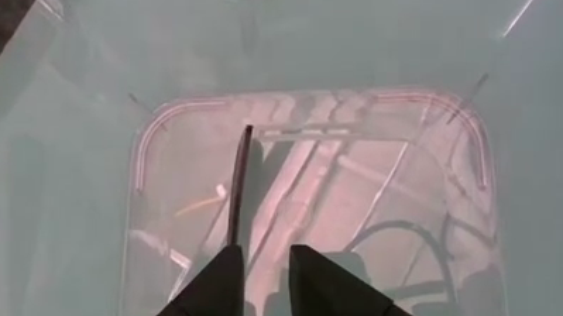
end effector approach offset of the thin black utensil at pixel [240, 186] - 0.082 m.
